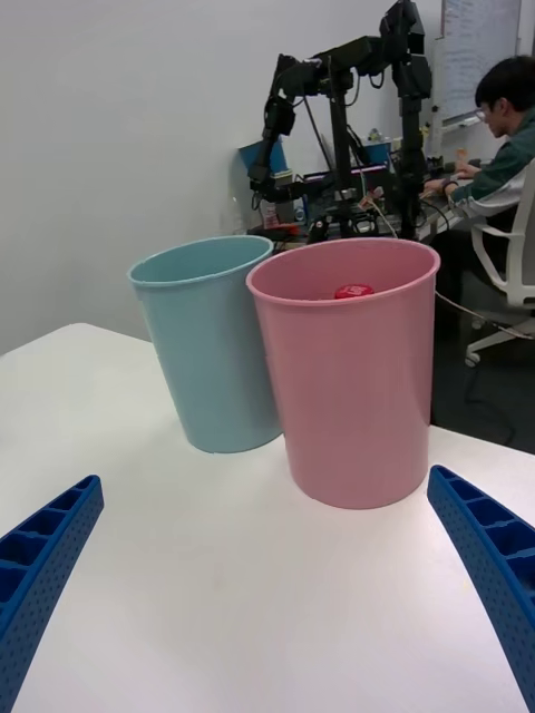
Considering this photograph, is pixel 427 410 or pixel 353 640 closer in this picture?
pixel 353 640

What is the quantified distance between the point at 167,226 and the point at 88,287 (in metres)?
0.421

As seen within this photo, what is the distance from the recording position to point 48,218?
4.656ft

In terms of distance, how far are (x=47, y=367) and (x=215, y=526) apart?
22.12 inches

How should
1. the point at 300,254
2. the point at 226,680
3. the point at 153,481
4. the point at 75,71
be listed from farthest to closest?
the point at 75,71
the point at 153,481
the point at 300,254
the point at 226,680

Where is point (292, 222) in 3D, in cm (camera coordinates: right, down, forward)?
(13.4, -62.2, 197.3)

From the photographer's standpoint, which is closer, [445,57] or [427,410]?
[427,410]

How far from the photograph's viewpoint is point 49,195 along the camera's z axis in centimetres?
140.8

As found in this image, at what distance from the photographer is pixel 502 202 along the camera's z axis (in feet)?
5.698

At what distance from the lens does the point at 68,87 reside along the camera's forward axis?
4.533ft

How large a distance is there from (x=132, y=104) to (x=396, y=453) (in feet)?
5.391

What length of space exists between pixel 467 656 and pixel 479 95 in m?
2.166

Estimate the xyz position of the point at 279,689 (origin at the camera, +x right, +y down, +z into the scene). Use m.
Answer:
(0.011, 0.227, 0.298)

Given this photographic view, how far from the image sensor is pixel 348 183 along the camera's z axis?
0.899 meters

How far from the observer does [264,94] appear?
2029 mm

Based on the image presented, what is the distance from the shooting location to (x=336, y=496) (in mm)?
420

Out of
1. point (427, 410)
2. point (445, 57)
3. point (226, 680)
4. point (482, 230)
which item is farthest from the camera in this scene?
point (445, 57)

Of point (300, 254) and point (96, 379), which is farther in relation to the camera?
point (96, 379)

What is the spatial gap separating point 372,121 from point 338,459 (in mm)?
2898

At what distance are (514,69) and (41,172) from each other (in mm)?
1803

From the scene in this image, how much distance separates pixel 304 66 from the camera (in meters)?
0.841

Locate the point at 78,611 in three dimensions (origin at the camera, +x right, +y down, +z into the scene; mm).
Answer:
(-160, 218, 375)

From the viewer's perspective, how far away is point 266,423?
1.712 ft
